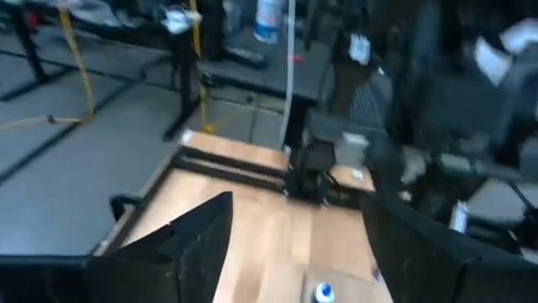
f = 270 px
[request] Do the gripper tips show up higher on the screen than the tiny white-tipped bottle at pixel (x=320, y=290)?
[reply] yes
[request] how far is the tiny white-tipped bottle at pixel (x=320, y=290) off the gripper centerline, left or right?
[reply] 70 millimeters to the right
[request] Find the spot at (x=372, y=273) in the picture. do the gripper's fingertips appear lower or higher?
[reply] higher
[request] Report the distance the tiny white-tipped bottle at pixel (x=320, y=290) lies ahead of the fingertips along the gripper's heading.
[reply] 249 millimeters
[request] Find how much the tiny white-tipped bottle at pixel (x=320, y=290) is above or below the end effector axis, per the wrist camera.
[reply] 309 millimeters down
